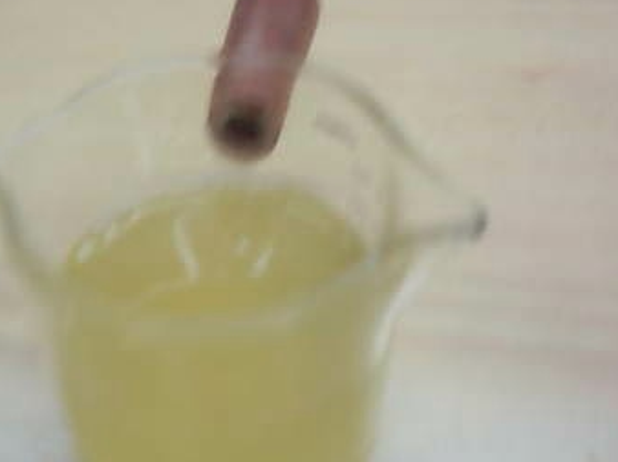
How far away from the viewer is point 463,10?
0.853ft

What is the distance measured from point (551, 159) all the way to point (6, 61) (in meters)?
0.153

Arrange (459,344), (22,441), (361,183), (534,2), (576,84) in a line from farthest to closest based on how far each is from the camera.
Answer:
(534,2) → (576,84) → (361,183) → (459,344) → (22,441)

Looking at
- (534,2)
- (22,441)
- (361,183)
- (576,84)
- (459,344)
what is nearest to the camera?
(22,441)

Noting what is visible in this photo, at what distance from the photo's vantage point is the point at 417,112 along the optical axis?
0.224 metres

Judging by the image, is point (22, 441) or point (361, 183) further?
point (361, 183)

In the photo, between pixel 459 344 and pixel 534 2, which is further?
pixel 534 2

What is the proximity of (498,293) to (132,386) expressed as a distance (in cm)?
8.1

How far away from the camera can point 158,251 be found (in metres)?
0.185

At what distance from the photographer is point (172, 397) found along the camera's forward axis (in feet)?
0.452

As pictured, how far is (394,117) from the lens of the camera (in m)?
0.222

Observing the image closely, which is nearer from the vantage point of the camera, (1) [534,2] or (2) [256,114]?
(2) [256,114]

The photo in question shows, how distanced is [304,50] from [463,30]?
0.092m

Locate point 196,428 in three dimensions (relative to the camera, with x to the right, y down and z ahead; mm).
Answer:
(-18, 33, 135)

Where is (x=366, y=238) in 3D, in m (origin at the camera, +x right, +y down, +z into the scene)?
(0.013, 0.002, 0.190)

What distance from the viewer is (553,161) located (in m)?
0.211

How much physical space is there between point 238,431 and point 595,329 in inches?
3.12

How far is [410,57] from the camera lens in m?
0.242

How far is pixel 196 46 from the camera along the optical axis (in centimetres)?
24.5

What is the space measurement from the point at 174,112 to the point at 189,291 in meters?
0.065

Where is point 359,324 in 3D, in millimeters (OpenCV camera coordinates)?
(10, 18, 165)

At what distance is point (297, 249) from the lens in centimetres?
18.7

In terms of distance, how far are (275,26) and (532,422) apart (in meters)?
0.091
